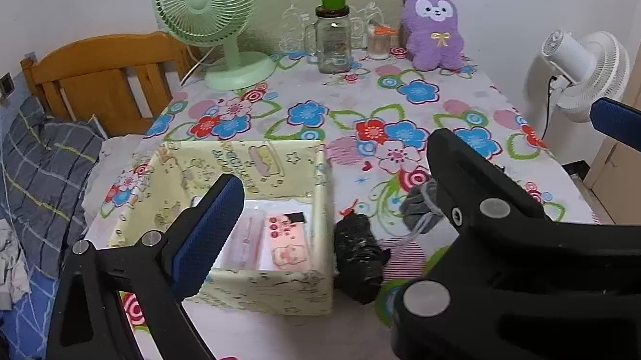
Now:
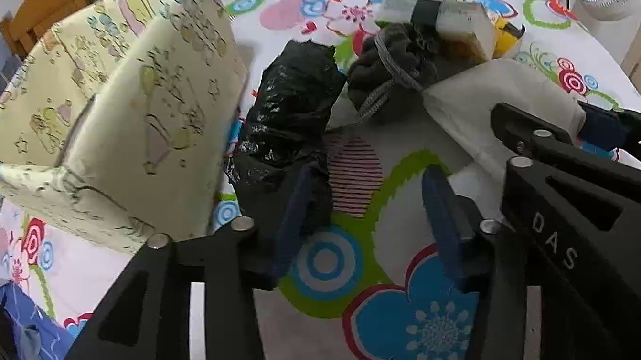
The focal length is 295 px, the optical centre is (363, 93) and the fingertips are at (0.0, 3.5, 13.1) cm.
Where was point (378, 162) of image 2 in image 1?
[422, 252]
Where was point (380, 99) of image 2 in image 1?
[425, 222]
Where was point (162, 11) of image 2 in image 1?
[320, 180]
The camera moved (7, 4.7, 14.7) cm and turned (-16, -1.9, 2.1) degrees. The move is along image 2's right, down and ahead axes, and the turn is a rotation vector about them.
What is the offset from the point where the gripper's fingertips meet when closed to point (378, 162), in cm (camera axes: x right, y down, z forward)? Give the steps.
Match in image 1: (422, 252)
Lens distortion: too large to triangulate
Estimated depth ≈ 16.6 cm
Right of the camera = (x - centre x) * depth / focal length = (378 - 363) * 16.6 / 295 = 0.8 cm
Down from the camera = (y - centre y) * depth / focal length = (162 - 93) * 16.6 / 295 = 3.9 cm
Offset = (right, down, depth) - fingertips = (0.8, 3.9, 16.6) - (0.0, 3.5, 13.1) = (0.8, 0.4, 3.5) cm
Between the fingers? no
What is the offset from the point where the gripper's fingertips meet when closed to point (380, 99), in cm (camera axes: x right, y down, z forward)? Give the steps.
Match in image 1: (425, 222)
Lens distortion: too large to triangulate
Estimated depth ≈ 16.8 cm
Right of the camera = (x - centre x) * depth / focal length = (380 - 363) * 16.8 / 295 = 1.0 cm
Down from the camera = (y - centre y) * depth / focal length = (99 - 93) * 16.8 / 295 = 0.3 cm
Offset = (right, down, depth) - fingertips = (1.0, 0.3, 16.8) - (0.0, 3.5, 13.1) = (1.0, -3.2, 3.7) cm
Between the fingers? no
